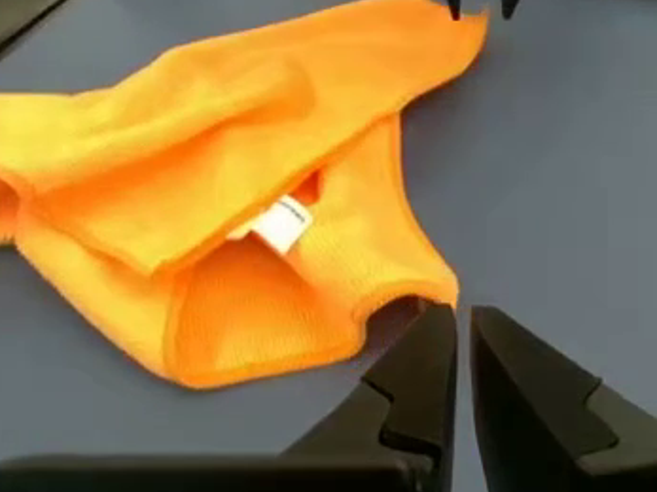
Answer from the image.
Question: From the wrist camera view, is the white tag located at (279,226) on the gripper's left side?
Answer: Yep.

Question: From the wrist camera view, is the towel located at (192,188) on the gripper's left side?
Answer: Yep.

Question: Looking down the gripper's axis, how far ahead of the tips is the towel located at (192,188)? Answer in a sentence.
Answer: Depth-wise, along the approach, the towel located at (192,188) lies in front of the fingers by 6 in.

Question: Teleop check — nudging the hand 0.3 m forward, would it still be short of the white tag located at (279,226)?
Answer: Nope.

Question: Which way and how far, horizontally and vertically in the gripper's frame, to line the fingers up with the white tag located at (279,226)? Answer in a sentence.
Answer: The sideways and vertical offset from the gripper's axis to the white tag located at (279,226) is 2 in left and 1 in down.

